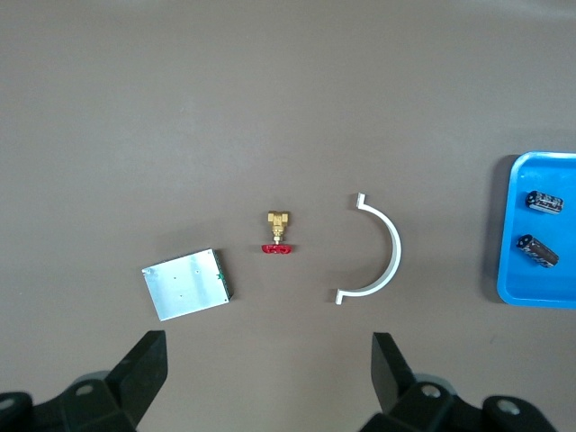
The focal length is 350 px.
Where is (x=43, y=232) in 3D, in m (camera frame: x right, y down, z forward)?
(-0.453, 0.024, 0.634)

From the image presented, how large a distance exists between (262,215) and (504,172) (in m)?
0.430

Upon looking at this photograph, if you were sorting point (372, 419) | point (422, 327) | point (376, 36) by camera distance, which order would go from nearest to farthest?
point (372, 419)
point (376, 36)
point (422, 327)

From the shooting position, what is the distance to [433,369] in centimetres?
64.6

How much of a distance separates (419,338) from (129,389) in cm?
62.1

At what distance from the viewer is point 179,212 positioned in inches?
24.62

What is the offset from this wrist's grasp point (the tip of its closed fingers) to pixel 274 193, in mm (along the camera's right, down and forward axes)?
(-19, -110, 453)

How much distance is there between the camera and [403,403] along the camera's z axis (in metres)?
0.100

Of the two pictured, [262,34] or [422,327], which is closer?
[262,34]

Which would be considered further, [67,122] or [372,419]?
[67,122]

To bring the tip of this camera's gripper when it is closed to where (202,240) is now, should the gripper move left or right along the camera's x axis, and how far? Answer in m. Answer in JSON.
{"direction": "left", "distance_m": 0.148}

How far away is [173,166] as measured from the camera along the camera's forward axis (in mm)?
616

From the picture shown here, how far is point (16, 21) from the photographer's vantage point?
1.948 ft

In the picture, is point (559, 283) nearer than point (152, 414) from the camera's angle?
Yes

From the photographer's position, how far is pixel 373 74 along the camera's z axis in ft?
1.938

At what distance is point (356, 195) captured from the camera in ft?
2.017

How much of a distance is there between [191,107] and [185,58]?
0.273 ft

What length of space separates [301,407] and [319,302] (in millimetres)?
209

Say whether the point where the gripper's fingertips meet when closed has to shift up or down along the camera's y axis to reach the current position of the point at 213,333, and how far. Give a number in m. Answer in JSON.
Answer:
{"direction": "down", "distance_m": 0.150}

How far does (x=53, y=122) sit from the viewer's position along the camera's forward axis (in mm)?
612

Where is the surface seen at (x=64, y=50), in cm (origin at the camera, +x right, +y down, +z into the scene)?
(-39.1, -29.2, 59.7)

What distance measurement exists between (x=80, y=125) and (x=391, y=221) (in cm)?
57.6

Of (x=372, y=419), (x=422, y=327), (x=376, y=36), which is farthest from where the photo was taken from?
(x=422, y=327)

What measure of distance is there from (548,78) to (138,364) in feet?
2.402

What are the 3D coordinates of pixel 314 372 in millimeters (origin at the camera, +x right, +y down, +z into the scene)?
(44, 286, 653)

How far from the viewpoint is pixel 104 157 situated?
2.024 feet

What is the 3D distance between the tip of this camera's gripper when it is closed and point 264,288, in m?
0.479
